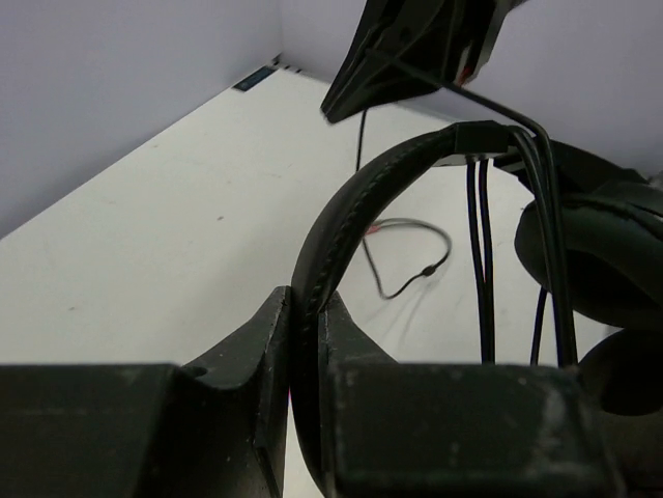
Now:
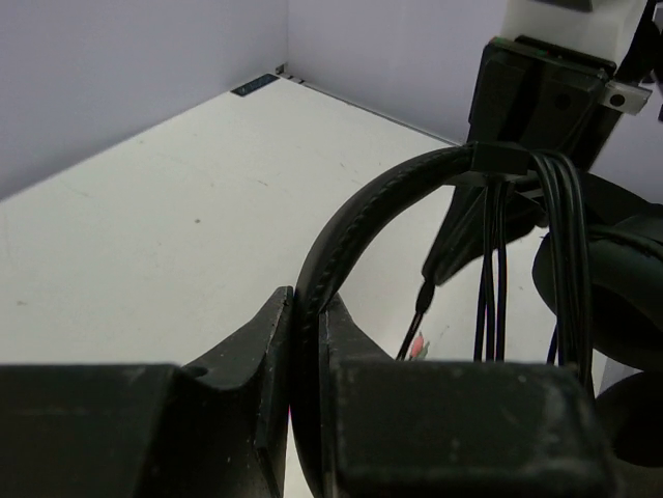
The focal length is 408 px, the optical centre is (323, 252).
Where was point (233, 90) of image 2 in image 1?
[235, 86]
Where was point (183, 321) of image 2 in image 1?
[222, 311]
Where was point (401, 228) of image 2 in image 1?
[410, 208]
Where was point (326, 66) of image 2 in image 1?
[321, 53]
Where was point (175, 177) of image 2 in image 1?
[193, 178]
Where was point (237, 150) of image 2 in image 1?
[247, 146]
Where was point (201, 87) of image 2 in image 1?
[204, 86]
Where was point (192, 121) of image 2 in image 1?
[200, 121]
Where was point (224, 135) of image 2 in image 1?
[232, 132]
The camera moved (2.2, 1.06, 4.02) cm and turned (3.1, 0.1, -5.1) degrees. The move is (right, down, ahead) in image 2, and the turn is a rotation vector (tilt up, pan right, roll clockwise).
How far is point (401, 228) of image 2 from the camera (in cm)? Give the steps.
In image 1: (410, 208)
Lens distortion: small
Corrected for the turn = (410, 208) rotated by (-3.1, -0.1, 5.1) degrees = (411, 238)
Disparity in x = 411 - 401 = 10 px
Pixels from centre = 411 - 323 = 88 px
Depth = (focal length * move right - pixels from centre * move ahead) / disparity = (408 * 2.2 - 88 * 4.02) / 10 = (897.6 - 353.76) / 10 = 543.84 / 10 = 54.4 cm
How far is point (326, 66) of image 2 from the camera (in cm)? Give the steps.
In image 1: (321, 53)
Lens distortion: small
Corrected for the turn = (321, 53) rotated by (-3.1, -0.1, 5.1) degrees = (337, 80)
Disparity in y = 80 - 66 = 14 px
Pixels from centre = 80 - 252 = -172 px
Depth = (focal length * move down - pixels from centre * move ahead) / disparity = (408 * 1.06 - (-172) * 4.02) / 14 = (432.48 - (-691.44)) / 14 = 1123.92 / 14 = 80.3 cm
